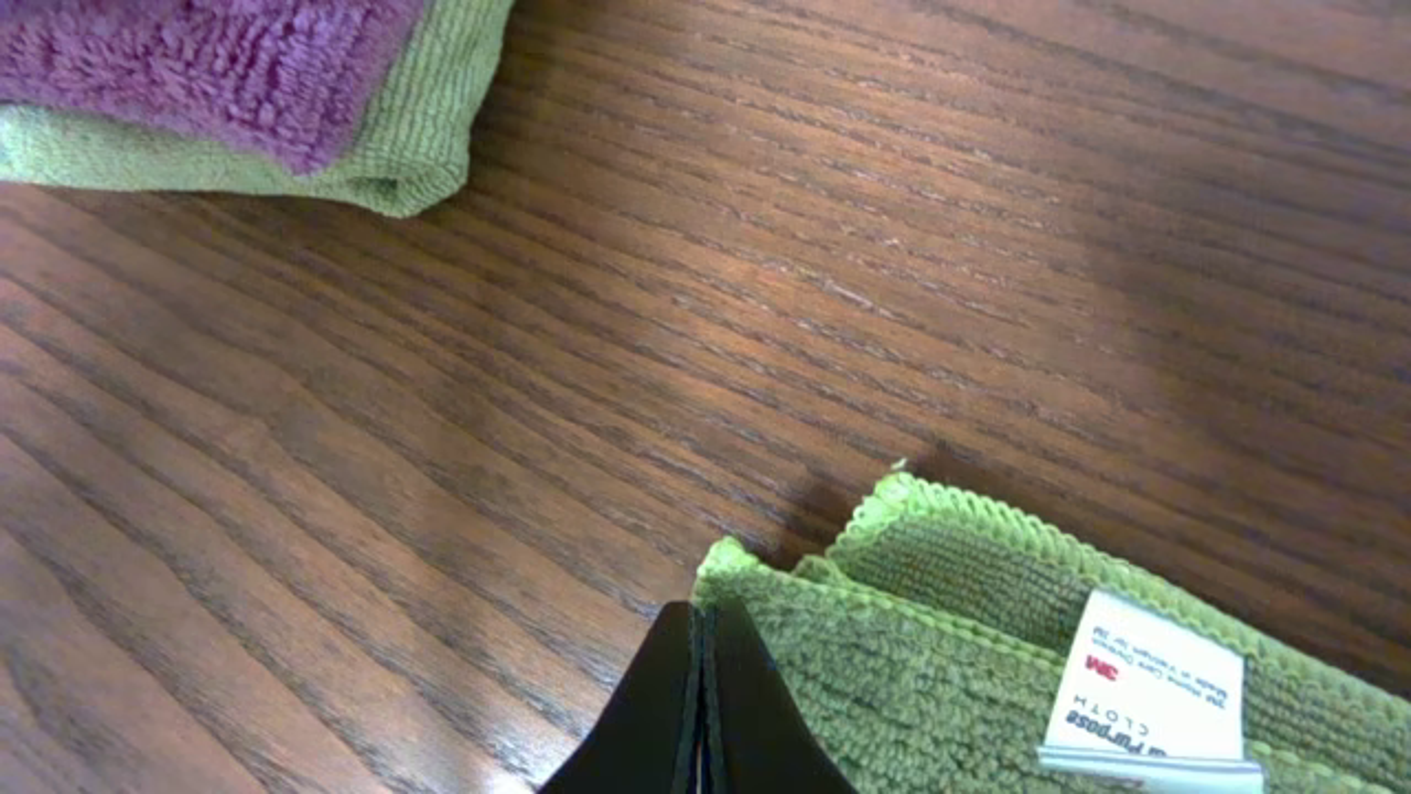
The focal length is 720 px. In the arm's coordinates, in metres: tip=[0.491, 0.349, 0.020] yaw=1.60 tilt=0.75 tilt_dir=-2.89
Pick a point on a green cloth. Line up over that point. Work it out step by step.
Green cloth: pixel (918, 625)
Where the gripper would land: (726, 649)
Offset right in the image ≈ 0.030 m
Offset up in the image ≈ 0.004 m
Image right, in the arm's axes = (cos(yaw), sin(yaw)) = (cos(1.60), sin(1.60)) = (-0.029, 1.000)
Image up, in the arm's axes = (-sin(yaw), cos(yaw)) = (-1.000, -0.029)
Move = offset right · image right + offset up · image up = 0.030 · (-0.029, 1.000) + 0.004 · (-1.000, -0.029) = (-0.005, 0.030) m
Target = tip + move = (0.491, 0.349) + (-0.005, 0.030) = (0.486, 0.379) m
Distance to move = √((-0.005)² + 0.030²) = 0.030 m
Lined up already (within 0.02 m)? 0.030 ≥ 0.02, so no
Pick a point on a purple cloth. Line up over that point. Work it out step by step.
Purple cloth: pixel (248, 73)
Where the gripper would land: (726, 649)
Offset right in the image ≈ -0.064 m
Offset up in the image ≈ 0.082 m
Image right, in the arm's axes = (cos(yaw), sin(yaw)) = (cos(1.60), sin(1.60)) = (-0.029, 1.000)
Image up, in the arm's axes = (-sin(yaw), cos(yaw)) = (-1.000, -0.029)
Move = offset right · image right + offset up · image up = -0.064 · (-0.029, 1.000) + 0.082 · (-1.000, -0.029) = (-0.080, -0.066) m
Target = tip + move = (0.491, 0.349) + (-0.080, -0.066) = (0.411, 0.283) m
Distance to move = √((-0.080)² + (-0.066)²) = 0.104 m
Lined up already (within 0.02 m)? 0.104 ≥ 0.02, so no
